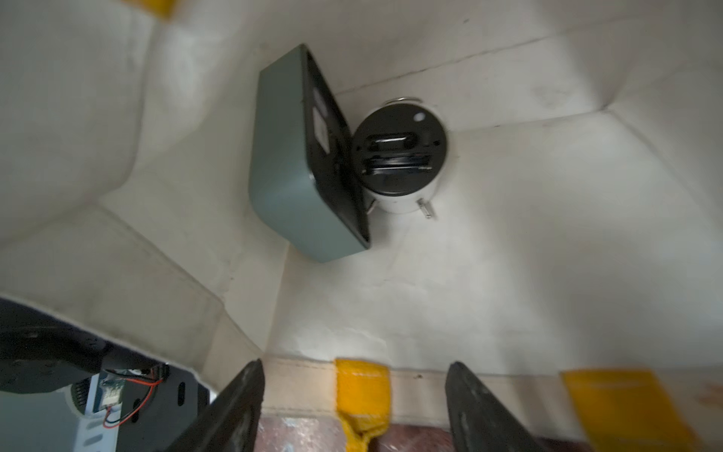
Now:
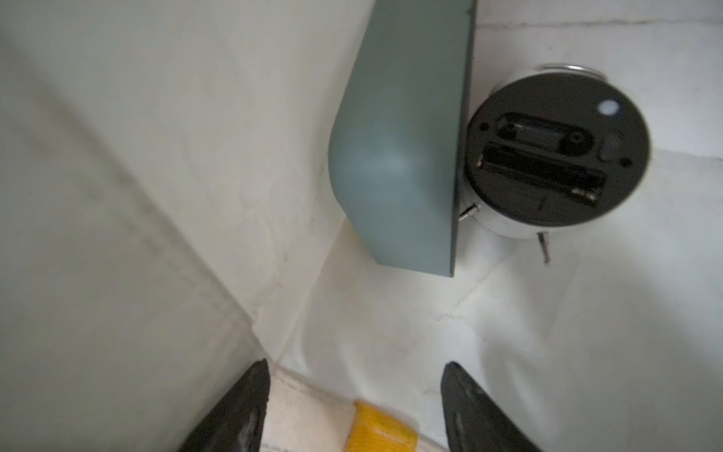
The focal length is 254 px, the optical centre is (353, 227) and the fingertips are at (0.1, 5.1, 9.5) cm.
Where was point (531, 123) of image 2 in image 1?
[384, 138]
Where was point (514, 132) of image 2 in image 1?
[377, 145]
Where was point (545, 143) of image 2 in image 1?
[396, 146]
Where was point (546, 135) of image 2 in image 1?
[394, 142]
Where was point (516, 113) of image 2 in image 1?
[373, 135]
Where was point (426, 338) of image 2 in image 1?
[374, 301]
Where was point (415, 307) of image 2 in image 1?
[361, 284]
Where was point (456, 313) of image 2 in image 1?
[390, 276]
